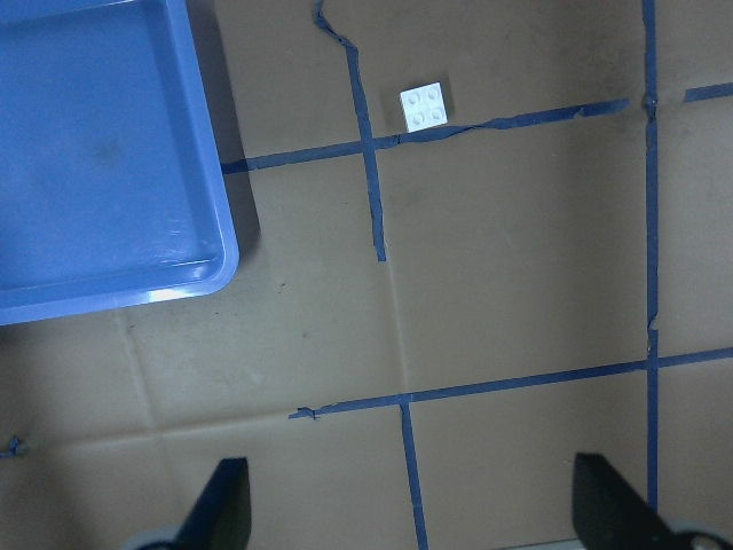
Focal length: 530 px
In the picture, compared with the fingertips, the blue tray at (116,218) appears higher.
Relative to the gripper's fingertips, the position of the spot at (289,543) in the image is lower.
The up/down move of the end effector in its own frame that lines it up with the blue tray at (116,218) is 7.3 cm up.
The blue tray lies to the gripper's left.
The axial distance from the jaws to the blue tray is 31.7 cm.
